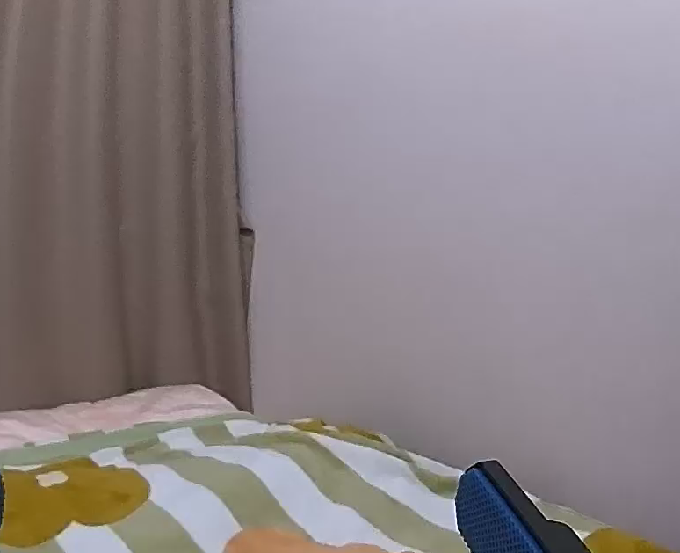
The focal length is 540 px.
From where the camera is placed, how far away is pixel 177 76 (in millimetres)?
1225

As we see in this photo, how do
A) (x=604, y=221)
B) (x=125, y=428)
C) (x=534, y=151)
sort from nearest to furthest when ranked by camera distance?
(x=604, y=221), (x=534, y=151), (x=125, y=428)

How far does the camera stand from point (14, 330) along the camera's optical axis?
0.983m

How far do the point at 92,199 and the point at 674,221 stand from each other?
3.667 ft

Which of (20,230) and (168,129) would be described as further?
(168,129)

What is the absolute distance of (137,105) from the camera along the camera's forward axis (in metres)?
1.166

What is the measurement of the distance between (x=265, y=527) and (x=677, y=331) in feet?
2.106

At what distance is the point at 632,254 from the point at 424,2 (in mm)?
590

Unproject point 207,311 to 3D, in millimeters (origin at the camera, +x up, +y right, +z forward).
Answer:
(-86, -325, 1310)

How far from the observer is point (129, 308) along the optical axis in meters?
1.204

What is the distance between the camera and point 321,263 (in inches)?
45.83

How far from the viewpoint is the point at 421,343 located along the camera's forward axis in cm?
100.5

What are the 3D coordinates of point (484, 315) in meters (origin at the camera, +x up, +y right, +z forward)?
(-0.063, 0.251, 0.916)

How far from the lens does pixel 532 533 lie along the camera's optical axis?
85mm

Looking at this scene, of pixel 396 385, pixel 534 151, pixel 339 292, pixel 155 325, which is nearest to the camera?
pixel 534 151

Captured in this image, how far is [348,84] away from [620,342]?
2.366ft

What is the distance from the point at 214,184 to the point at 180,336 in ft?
1.252

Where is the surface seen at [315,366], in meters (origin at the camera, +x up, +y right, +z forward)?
(-0.196, -0.051, 1.189)

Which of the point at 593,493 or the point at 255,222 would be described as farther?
the point at 255,222

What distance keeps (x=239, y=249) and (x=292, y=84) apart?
41.8 centimetres

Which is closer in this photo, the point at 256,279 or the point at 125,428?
the point at 125,428

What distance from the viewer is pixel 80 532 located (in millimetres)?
533

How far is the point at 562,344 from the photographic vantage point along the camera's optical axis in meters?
0.821
